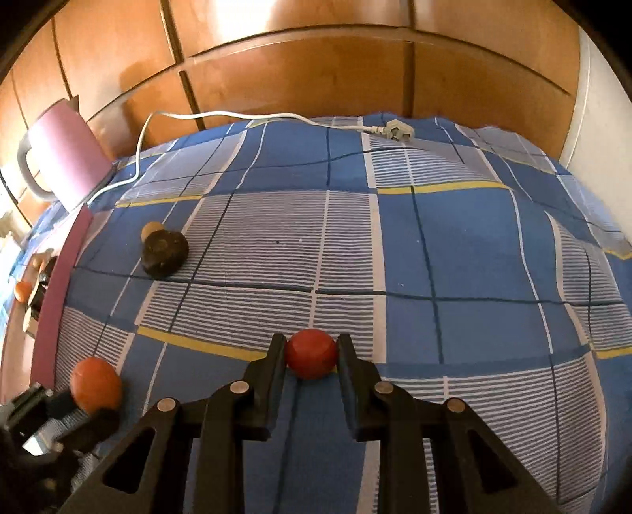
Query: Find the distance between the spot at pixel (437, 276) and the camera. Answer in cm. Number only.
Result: 14.6
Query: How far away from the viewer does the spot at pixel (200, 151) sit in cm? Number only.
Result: 30.7
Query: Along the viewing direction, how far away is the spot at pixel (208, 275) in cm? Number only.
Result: 16.7
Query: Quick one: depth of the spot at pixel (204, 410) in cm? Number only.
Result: 6.9
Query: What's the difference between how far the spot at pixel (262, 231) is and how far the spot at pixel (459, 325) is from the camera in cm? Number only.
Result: 6.5
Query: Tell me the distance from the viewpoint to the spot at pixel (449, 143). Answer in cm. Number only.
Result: 25.5
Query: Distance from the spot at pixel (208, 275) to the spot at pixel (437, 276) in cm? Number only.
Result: 16.0
